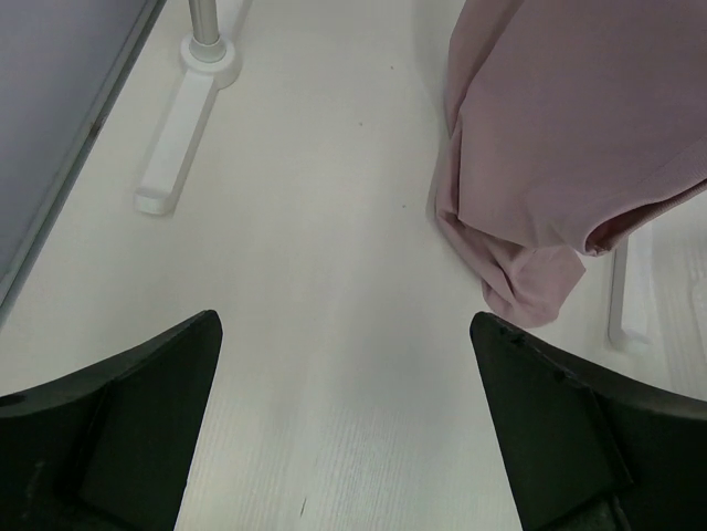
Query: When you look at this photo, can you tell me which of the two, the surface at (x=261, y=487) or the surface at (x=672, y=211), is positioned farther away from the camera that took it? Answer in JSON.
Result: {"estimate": "surface at (x=672, y=211)"}
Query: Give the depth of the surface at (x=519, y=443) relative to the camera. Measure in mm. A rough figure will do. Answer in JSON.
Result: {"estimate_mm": 113}
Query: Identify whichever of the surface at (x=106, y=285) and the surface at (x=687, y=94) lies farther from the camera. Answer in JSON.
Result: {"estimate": "surface at (x=106, y=285)"}
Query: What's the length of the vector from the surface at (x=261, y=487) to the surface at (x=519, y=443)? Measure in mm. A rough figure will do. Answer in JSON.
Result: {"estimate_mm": 302}
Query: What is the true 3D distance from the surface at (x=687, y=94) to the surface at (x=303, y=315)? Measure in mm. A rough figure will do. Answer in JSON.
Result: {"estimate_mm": 322}
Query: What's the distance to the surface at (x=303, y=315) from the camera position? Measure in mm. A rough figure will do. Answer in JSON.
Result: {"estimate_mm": 403}
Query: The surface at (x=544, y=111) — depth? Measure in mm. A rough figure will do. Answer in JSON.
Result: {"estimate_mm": 358}
